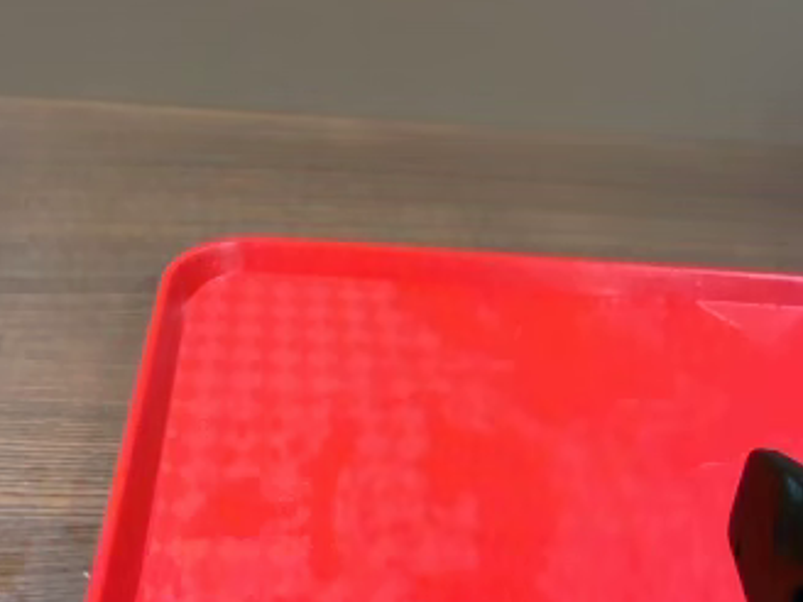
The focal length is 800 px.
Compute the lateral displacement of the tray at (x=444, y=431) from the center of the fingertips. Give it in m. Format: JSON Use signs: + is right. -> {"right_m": 0.045}
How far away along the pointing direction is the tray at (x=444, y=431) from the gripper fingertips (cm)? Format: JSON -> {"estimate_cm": 19.2}
